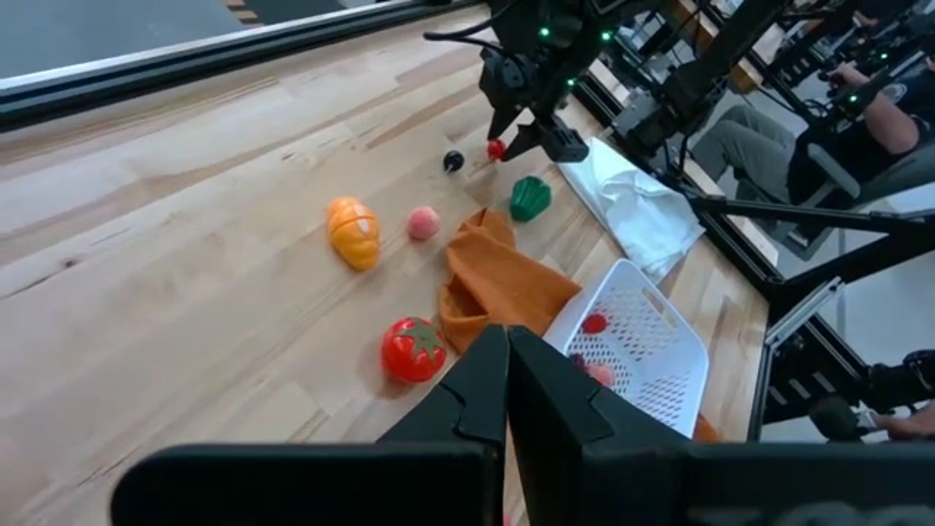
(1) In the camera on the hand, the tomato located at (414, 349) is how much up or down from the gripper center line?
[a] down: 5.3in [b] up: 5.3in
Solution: [a]
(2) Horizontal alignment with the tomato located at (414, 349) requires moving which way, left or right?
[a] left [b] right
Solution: [a]
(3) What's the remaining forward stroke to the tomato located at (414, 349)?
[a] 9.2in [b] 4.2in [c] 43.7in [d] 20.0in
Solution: [a]
